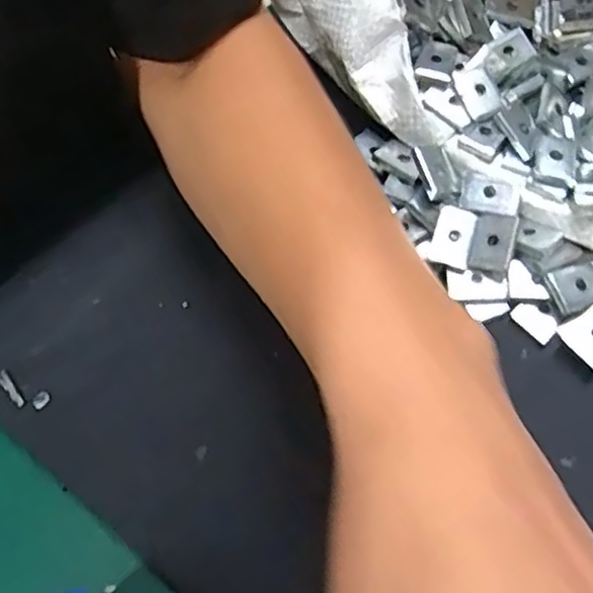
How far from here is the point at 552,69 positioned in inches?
13.16

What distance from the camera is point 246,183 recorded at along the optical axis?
0.253 meters

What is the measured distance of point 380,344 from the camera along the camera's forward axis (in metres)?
0.192

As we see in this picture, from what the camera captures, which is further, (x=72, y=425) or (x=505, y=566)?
(x=72, y=425)

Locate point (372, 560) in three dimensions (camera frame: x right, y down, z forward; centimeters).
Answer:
(2.1, 6.5, 18.0)

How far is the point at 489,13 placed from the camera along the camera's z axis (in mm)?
339

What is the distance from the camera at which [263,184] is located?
247 mm

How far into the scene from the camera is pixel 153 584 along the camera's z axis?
28.6 cm

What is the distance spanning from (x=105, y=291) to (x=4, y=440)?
74mm

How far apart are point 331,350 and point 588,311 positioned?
15.8 cm

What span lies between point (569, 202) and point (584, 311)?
0.052 m

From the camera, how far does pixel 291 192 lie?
238 mm

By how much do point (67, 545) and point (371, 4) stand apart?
0.282 meters

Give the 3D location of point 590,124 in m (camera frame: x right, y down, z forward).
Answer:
(0.153, -0.089, 0.317)

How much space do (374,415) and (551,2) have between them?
293mm

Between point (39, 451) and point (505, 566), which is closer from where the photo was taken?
point (505, 566)

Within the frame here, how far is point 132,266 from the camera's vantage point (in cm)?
33.9

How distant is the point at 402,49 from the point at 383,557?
0.251 metres

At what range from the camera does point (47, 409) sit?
1.032 ft

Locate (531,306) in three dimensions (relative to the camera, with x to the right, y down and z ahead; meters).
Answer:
(0.114, 0.004, 0.310)
